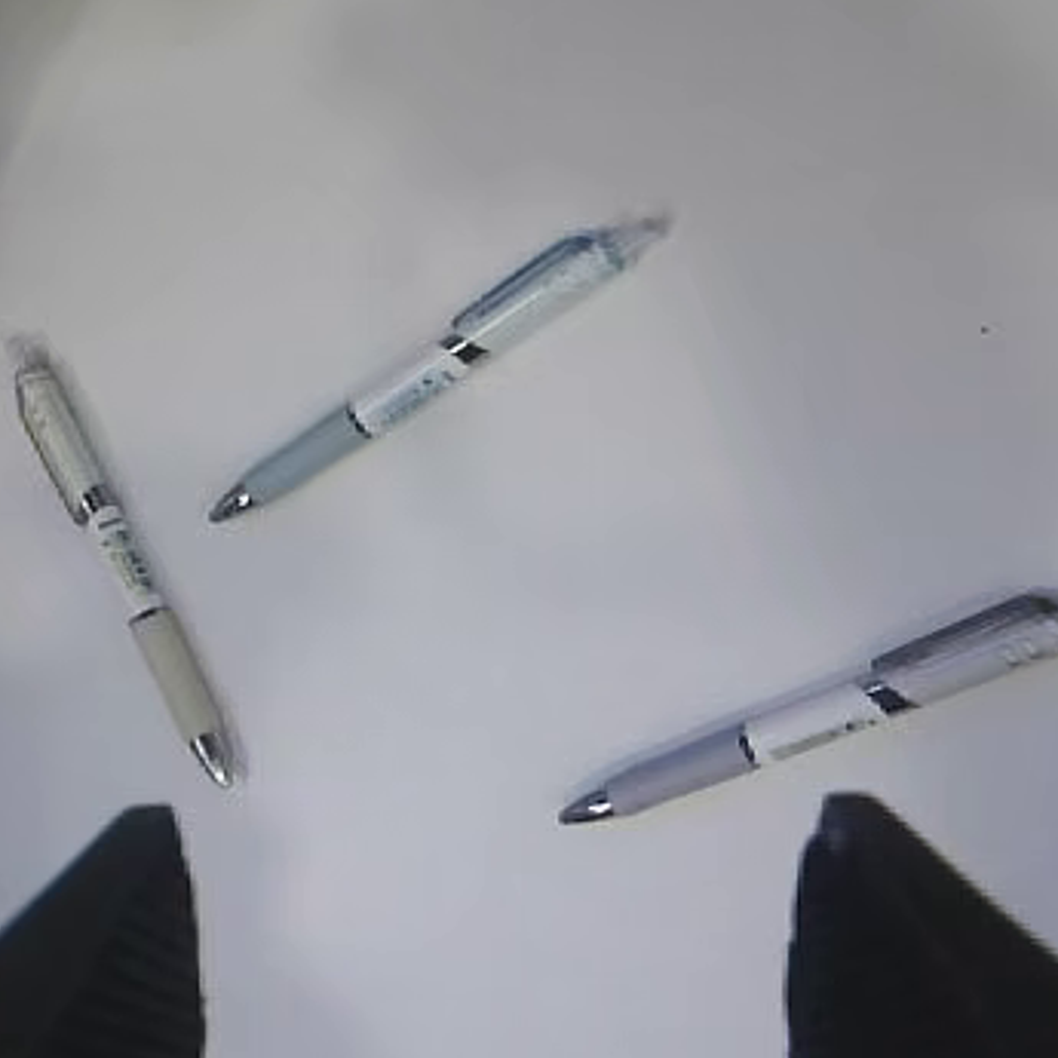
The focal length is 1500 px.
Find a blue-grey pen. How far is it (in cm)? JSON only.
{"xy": [596, 256], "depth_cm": 38.9}
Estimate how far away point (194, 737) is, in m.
0.431
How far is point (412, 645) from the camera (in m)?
0.417
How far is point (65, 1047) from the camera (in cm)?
8.8
